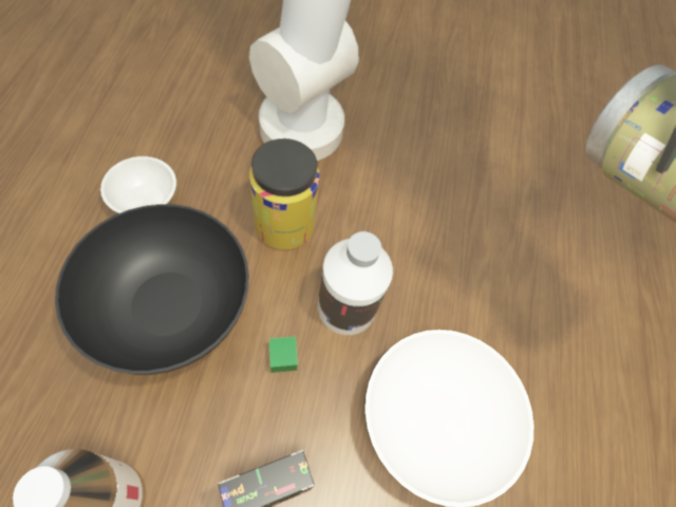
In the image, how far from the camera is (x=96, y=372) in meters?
0.51

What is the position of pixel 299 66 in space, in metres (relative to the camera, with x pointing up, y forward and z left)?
(0.200, 0.529, 0.041)

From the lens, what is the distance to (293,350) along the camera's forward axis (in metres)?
0.52

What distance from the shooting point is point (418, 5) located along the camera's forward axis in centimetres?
84.1

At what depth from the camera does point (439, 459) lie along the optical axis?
0.50 meters

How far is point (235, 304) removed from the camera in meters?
0.53

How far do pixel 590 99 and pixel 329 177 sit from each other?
1.458ft

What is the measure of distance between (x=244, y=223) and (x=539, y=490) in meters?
0.43

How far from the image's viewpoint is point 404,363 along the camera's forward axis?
0.52 meters

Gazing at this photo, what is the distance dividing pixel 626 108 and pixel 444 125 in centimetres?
40.1

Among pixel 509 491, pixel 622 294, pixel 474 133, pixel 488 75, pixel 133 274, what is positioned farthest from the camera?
pixel 488 75

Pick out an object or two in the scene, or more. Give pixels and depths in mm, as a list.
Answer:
- block (283, 354): 514 mm
- bowl (137, 184): 616 mm
- jar (284, 192): 494 mm
- box (268, 483): 396 mm

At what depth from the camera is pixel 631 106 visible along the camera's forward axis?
32.8 cm

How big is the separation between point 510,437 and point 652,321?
0.26m

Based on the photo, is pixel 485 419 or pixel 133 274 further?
pixel 133 274

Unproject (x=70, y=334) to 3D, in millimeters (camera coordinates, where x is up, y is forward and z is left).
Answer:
(-76, 469, 253)

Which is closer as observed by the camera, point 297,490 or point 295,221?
point 297,490

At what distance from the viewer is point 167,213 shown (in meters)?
0.55
